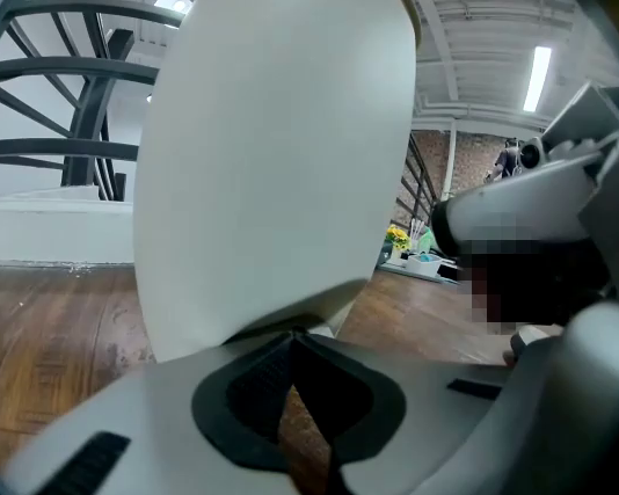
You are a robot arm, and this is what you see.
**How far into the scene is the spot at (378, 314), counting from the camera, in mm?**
323 millimetres

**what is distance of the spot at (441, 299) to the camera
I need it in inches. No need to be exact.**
18 inches

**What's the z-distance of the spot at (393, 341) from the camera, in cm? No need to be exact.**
25 centimetres

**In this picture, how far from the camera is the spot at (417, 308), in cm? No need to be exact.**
37 centimetres

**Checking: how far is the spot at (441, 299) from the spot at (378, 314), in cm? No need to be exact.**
30 centimetres

